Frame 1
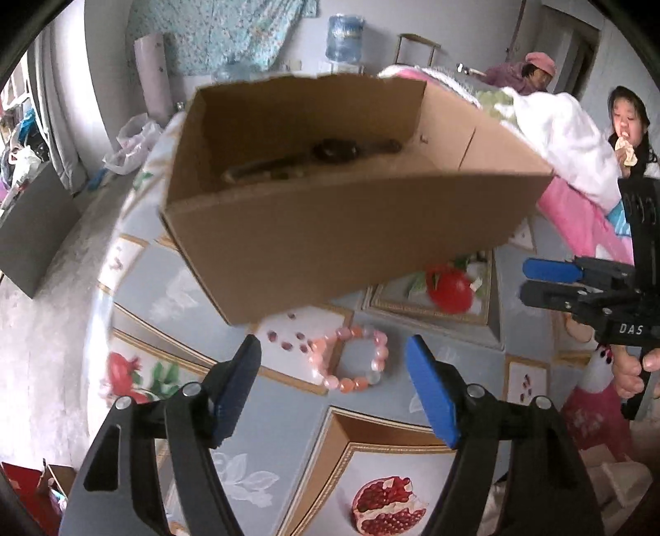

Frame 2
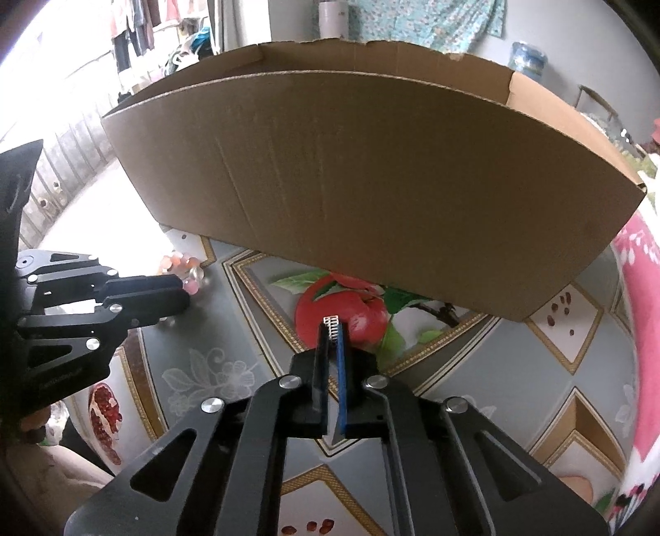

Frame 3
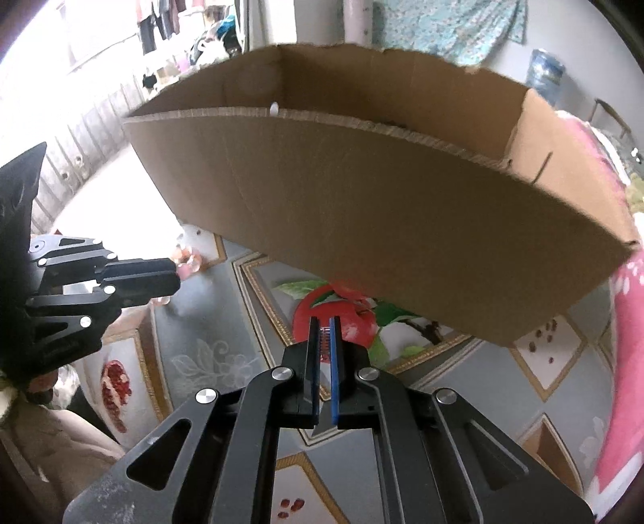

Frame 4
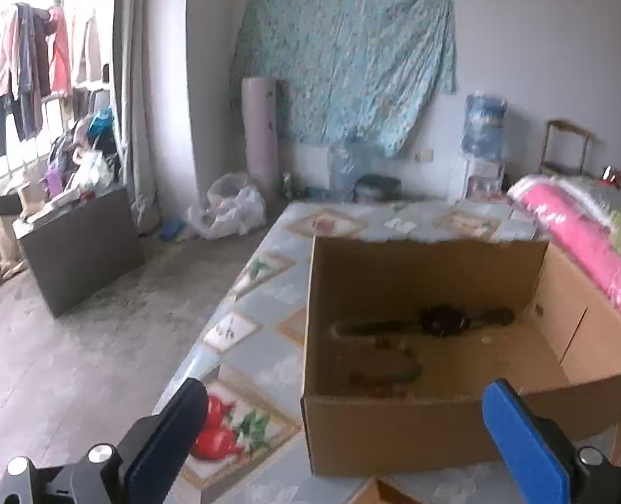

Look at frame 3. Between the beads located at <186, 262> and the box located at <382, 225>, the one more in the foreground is the box.
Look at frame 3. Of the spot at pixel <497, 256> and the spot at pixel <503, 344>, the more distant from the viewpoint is the spot at pixel <503, 344>.
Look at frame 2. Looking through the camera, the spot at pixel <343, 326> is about 5 inches away.
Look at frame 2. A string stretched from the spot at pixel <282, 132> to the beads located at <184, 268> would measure 5 inches.
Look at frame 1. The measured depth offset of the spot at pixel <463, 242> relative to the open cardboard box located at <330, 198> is 3 inches.
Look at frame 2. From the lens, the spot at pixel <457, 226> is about 4 inches away.
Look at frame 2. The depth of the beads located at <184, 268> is 6 inches.
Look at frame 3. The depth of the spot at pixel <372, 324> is 6 inches.
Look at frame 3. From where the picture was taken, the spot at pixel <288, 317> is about 6 inches away.
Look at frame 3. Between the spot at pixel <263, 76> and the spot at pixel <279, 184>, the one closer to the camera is the spot at pixel <279, 184>.
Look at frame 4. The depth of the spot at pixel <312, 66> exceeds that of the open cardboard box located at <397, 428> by 63 inches.
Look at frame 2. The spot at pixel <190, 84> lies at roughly 7 inches from the camera.
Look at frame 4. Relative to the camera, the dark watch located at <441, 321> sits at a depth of 15 inches.
